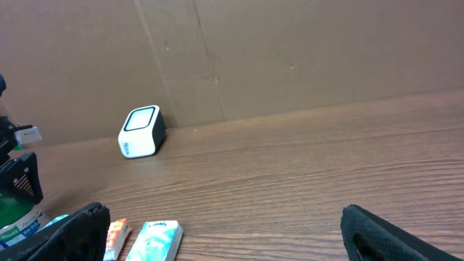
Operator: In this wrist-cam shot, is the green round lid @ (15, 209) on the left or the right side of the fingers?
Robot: It's left for the green round lid @ (15, 209).
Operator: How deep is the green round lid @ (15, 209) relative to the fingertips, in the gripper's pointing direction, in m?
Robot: About 0.172 m along the axis.
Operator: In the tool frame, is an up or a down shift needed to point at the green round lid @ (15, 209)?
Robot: Shift down.
